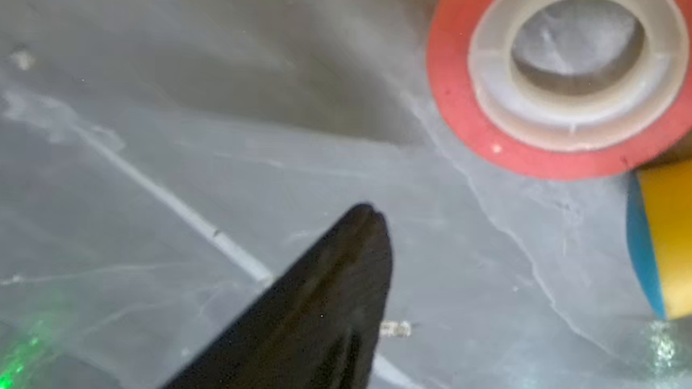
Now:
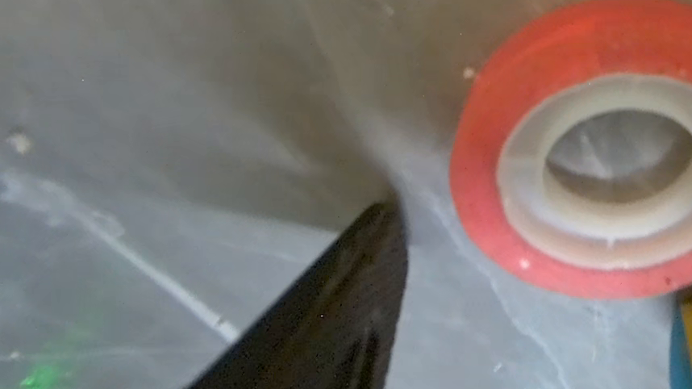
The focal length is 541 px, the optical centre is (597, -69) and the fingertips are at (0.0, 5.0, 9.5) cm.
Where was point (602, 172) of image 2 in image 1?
[563, 68]
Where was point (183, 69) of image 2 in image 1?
out of view
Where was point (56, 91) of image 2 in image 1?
[58, 7]
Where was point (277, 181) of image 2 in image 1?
[267, 88]
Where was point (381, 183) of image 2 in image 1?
[364, 87]
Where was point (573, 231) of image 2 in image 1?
[538, 117]
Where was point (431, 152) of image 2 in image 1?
[409, 53]
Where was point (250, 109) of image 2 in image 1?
[240, 19]
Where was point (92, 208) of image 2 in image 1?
[92, 123]
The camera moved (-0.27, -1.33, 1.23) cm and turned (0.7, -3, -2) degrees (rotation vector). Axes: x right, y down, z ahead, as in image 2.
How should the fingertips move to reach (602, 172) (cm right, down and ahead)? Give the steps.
In image 1: (563, 68)
Lens distortion: small
With the camera's turn undone = (563, 68) rotated by (-0.7, 3, 2) degrees = (586, 74)
Disparity in y = 74 − 172 = -98 px
Pixels from centre = 74 − (-69) = 143 px
Depth = (focal length × move down − pixels from centre × move ahead) ÷ disparity = (541 × (-1.33) − 143 × 1.23) ÷ (-98) = (-719.53 − 175.89) ÷ (-98) = -895.42 ÷ (-98) = 9.1 cm
Right of the camera ≈ 0.1 cm
Down from the camera ≈ 3.8 cm
From the fingertips = (right, down, depth) − fingertips = (0.1, 3.8, 9.1) − (0.0, 5.0, 9.5) = (0.1, -1.2, -0.4) cm
Between the fingers? maybe
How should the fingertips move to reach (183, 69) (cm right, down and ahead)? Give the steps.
In image 1: out of view, so can't triangulate
Estimated depth ≈ 8.4 cm
Right of the camera ≈ -6.5 cm
Down from the camera ≈ 2.0 cm
From the fingertips = (right, down, depth) − fingertips = (-6.5, 2.0, 8.4) − (0.0, 5.0, 9.5) = (-6.5, -3.0, -1.1) cm
Between the fingers? no
